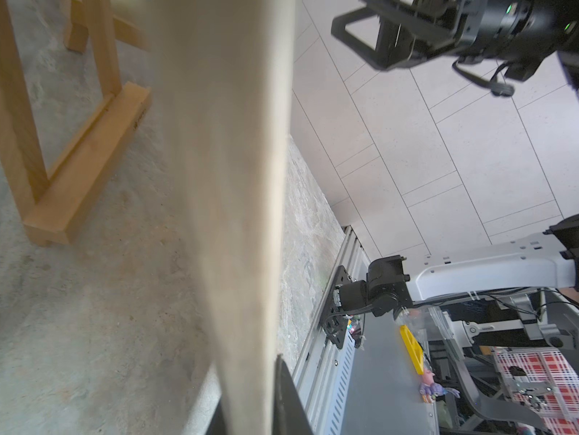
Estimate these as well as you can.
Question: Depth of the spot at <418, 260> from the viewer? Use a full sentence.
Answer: Seen from the camera, the spot at <418, 260> lies at a depth of 47.3 cm.

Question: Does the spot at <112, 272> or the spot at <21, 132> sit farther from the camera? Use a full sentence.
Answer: Out of the spot at <112, 272> and the spot at <21, 132>, the one further from the camera is the spot at <112, 272>.

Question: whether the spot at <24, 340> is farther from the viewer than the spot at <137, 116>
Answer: no

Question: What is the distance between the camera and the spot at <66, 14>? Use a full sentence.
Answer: The z-distance from the camera to the spot at <66, 14> is 26.0 cm.

